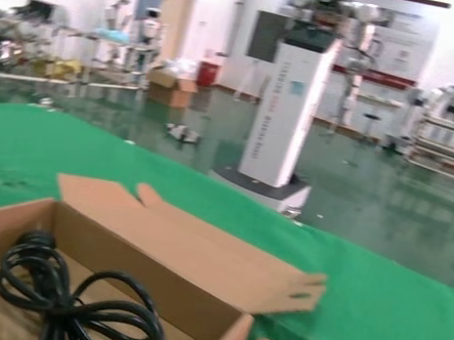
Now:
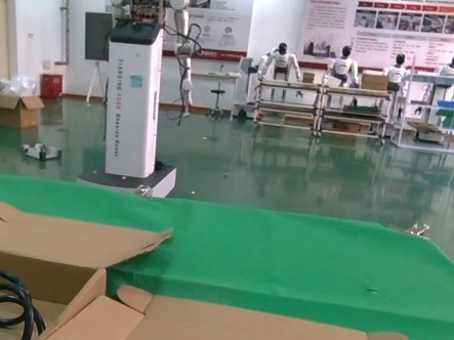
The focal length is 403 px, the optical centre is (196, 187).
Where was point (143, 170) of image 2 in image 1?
[277, 179]
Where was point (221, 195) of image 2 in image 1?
[349, 228]
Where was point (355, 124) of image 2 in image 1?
out of view
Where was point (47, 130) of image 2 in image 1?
[193, 115]
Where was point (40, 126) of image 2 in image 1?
[187, 109]
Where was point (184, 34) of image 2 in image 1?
[362, 49]
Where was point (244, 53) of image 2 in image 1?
[413, 82]
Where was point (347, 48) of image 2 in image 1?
out of view
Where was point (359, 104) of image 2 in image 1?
out of view
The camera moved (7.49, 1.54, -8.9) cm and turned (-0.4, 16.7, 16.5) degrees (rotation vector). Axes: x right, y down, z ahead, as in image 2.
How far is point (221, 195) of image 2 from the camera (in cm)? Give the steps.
In image 1: (349, 228)
Lens distortion: small
With the camera's turn undone = (349, 228) rotated by (0.4, -16.7, -16.5) degrees = (231, 197)
Shift in x = 231 - 221 = 10 px
Pixels from centre = 231 - 196 = 35 px
Depth = (focal length · move right - pixels from centre · move ahead) / shift = (403 · 7.49 - 35 · (-8.9)) / 10 = (3018.47 - (-311.5)) / 10 = 3329.97 / 10 = 333.0 cm
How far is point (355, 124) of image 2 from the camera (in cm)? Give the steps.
In image 1: out of view, so can't triangulate
Estimated depth ≈ 598.2 cm
